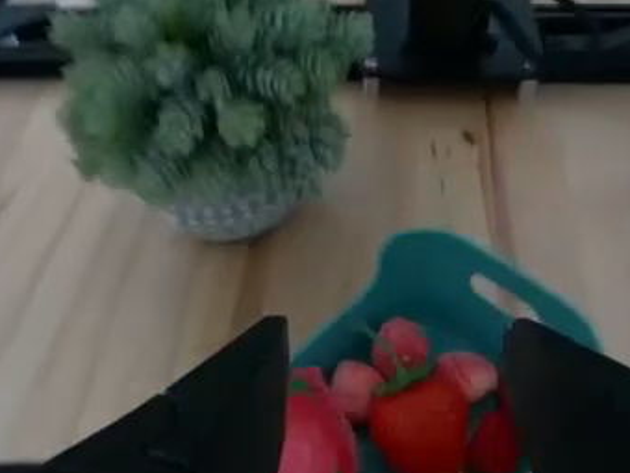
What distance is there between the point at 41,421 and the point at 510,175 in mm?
287

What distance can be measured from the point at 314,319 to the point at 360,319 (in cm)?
4.5

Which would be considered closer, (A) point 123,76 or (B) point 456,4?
(A) point 123,76

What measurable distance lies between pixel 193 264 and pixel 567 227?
21.1 centimetres

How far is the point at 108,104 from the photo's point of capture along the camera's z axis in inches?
10.36

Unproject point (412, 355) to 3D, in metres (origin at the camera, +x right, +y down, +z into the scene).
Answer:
(0.040, 0.048, 0.242)

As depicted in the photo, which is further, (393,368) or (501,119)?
(501,119)

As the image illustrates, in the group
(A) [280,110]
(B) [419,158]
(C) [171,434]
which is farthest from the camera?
(B) [419,158]

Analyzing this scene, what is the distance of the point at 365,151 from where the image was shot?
0.386 meters

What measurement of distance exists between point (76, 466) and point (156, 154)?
21.8cm

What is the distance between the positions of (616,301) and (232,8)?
233 mm

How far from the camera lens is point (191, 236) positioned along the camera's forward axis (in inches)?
13.83

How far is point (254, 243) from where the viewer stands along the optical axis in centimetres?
34.3

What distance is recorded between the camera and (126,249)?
34.9cm

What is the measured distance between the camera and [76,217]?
14.53 inches

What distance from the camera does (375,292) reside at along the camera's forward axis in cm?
26.9

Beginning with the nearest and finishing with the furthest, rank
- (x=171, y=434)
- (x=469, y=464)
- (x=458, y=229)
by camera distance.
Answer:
(x=171, y=434) → (x=469, y=464) → (x=458, y=229)

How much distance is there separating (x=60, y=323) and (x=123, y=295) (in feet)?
0.113

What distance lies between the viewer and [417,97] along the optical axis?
0.418 metres

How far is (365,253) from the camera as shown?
332 millimetres

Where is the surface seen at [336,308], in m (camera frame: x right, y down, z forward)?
(0.011, 0.037, 0.310)

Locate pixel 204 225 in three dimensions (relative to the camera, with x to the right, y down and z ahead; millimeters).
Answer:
(-57, -6, 318)

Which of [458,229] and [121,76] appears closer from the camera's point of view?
[121,76]
